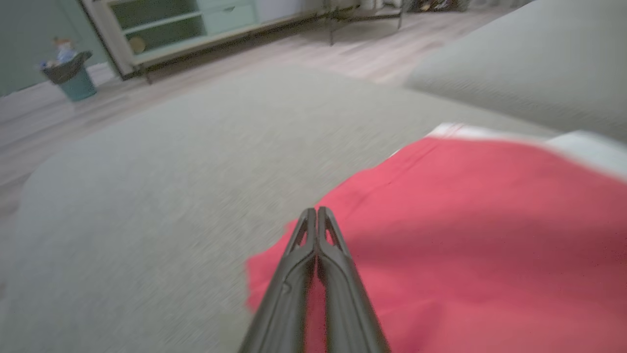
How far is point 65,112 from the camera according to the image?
1507 millimetres

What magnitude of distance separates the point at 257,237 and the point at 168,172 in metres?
0.132

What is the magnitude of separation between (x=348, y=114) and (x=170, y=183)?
7.48 inches

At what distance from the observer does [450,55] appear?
461 mm

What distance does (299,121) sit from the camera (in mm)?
264

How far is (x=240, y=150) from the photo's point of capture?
9.25 inches

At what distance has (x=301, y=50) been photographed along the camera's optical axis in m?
1.848

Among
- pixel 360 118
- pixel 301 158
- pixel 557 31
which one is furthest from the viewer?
pixel 557 31

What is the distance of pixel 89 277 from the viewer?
0.532ft

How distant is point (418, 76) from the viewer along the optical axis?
1.522 feet

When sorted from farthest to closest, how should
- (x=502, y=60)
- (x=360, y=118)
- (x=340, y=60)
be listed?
(x=340, y=60) → (x=502, y=60) → (x=360, y=118)

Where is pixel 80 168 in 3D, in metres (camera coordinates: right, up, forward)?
(-0.271, 0.032, 0.271)

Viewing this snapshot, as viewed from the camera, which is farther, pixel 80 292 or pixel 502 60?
pixel 502 60

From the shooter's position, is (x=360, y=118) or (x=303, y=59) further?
(x=303, y=59)

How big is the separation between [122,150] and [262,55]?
1.912 m

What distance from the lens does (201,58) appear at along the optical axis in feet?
6.517

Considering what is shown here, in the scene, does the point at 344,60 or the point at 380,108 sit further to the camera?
the point at 344,60

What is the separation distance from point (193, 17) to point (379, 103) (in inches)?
81.57

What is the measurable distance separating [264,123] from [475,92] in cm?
35.7

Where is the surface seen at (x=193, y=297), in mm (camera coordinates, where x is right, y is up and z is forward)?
(-69, -58, 137)

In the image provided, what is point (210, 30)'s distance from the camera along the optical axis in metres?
1.732

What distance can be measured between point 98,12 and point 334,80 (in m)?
1.833

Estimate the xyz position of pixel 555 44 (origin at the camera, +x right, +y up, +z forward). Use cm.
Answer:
(44.0, 27.7, 41.3)
